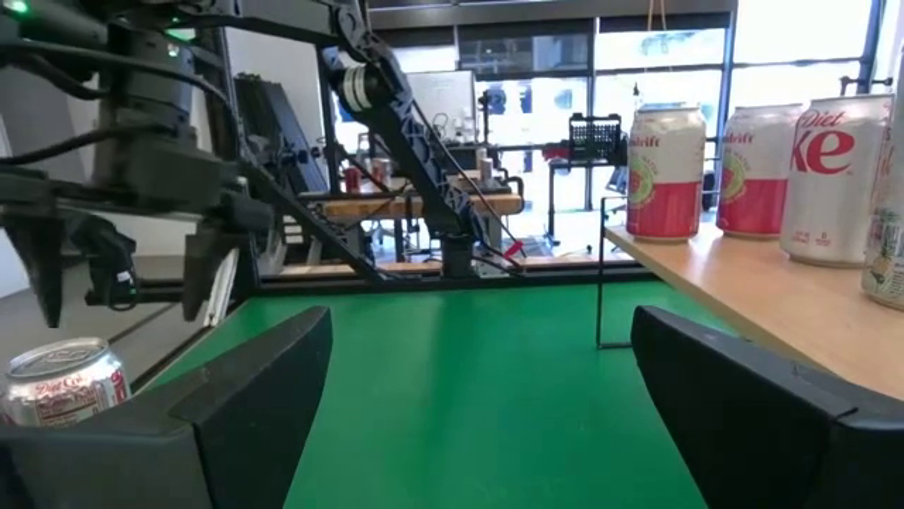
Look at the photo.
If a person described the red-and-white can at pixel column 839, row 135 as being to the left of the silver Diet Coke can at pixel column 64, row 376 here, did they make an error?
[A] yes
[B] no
A
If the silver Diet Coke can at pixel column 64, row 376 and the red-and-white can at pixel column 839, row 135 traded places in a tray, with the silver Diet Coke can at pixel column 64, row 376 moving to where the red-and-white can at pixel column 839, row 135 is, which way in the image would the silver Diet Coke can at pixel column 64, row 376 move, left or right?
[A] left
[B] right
B
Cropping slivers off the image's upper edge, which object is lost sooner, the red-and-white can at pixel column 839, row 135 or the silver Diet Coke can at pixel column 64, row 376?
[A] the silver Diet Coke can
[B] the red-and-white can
B
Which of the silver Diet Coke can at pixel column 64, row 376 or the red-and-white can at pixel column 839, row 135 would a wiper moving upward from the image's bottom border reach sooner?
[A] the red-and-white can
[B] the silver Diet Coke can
B
